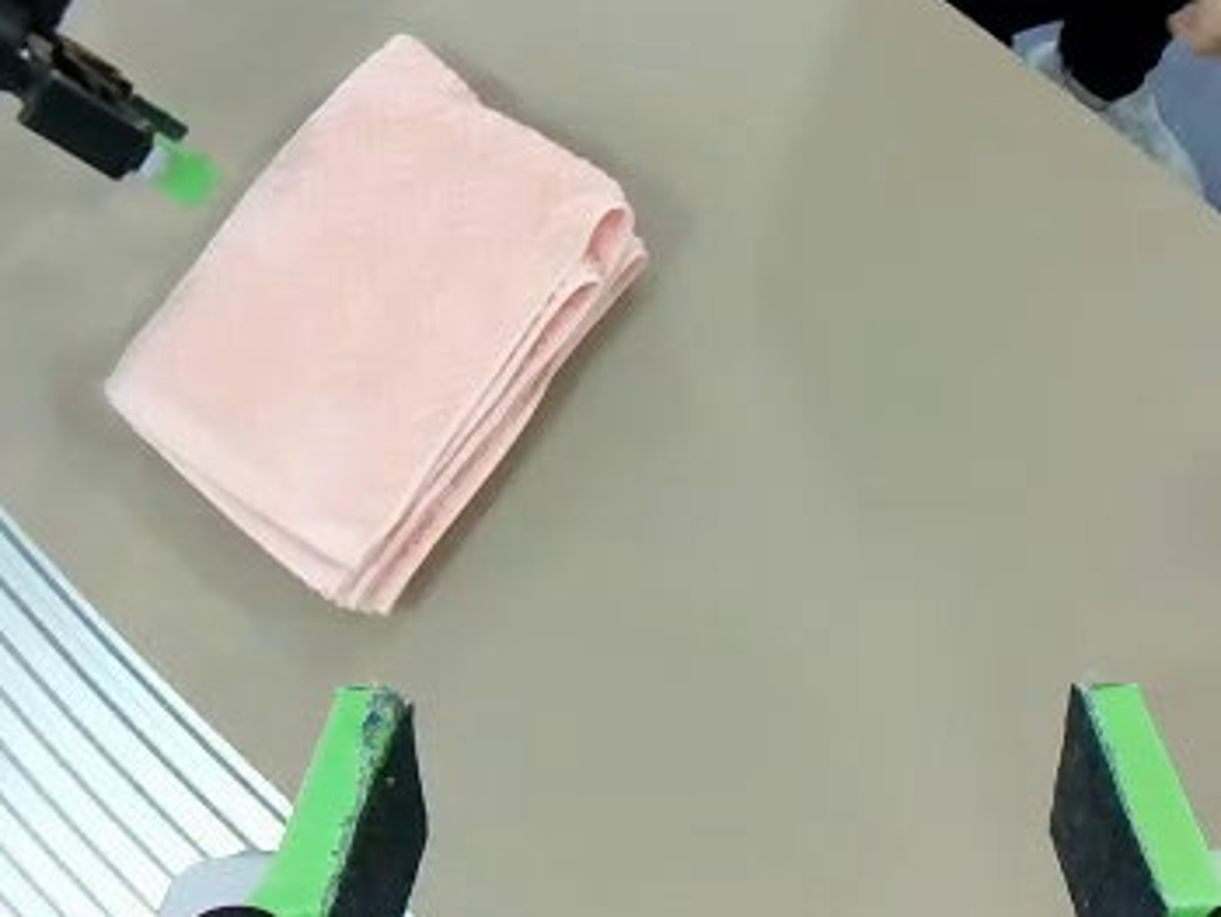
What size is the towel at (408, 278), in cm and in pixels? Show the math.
Actual size ≈ 25.1 cm
Opposite edges: (231, 516), (520, 128)
Size in pixels = √((520 - 231)² + (516 - 128)²) = 484 px
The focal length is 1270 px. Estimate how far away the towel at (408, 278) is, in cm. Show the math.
Distance = focal length · actual size / size in pixels = 1270 · 25.1 / 484 = 65.9 cm
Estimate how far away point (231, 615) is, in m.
0.672
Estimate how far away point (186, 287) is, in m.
0.647
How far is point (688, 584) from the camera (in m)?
0.671
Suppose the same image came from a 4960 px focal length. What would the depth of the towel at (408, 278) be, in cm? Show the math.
Distance = focal length · actual size / size in pixels = 4960 · 25.1 / 484 = 257.2 cm
